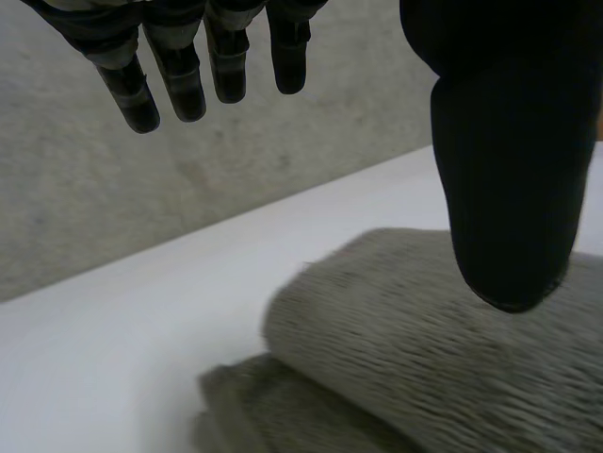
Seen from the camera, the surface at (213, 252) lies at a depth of 55.0 cm.
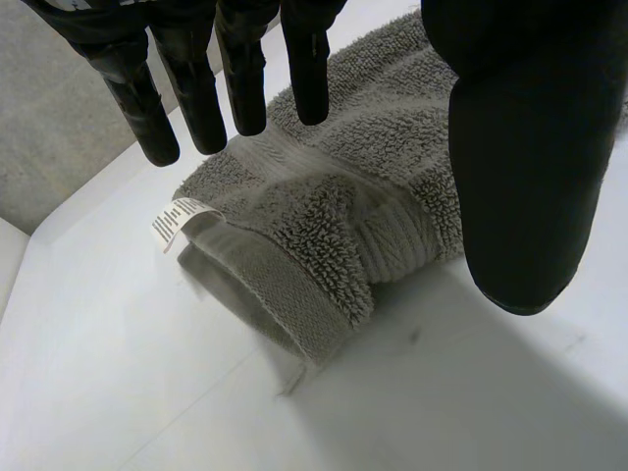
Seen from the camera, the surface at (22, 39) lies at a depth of 50.9 cm.
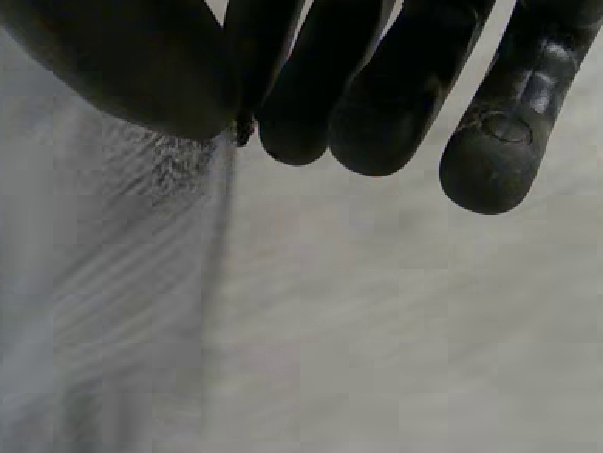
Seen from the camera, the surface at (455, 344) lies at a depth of 52.0 cm.
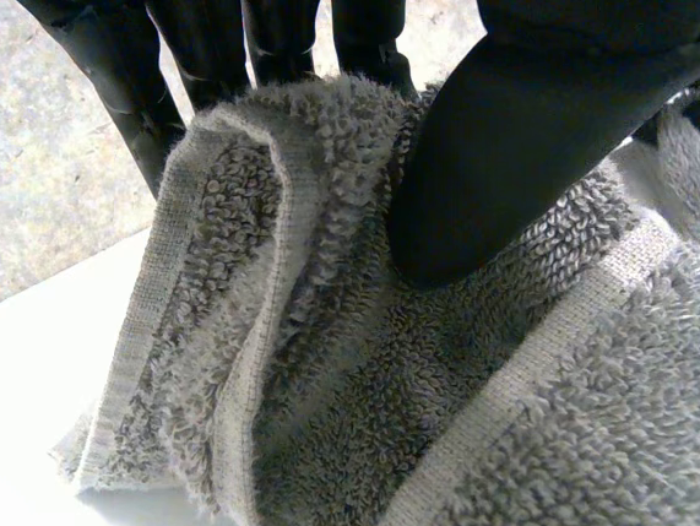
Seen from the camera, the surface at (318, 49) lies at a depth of 73.8 cm.
